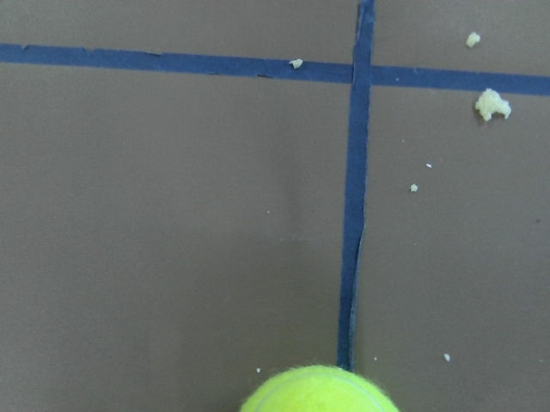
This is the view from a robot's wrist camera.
Along the viewing direction, how far away is the spot at pixel column 183, row 159? Answer in inches. Format: JSON
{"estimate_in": 7.5}
If I drew a straight line from the spot at pixel column 161, row 331 to the spot at pixel column 82, row 33, how long would it be? Answer in inches. Format: JSON
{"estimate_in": 5.9}
Range to the spot at pixel column 191, row 346? Answer in inches. Format: JSON
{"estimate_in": 7.1}
Is the spot at pixel column 338, row 219 less than 10 inches out from the lens? Format: JSON
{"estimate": true}
What depth would a depth sensor at the camera report for the spot at pixel column 116, row 385? Answer in inches. Format: JSON
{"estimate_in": 7.1}
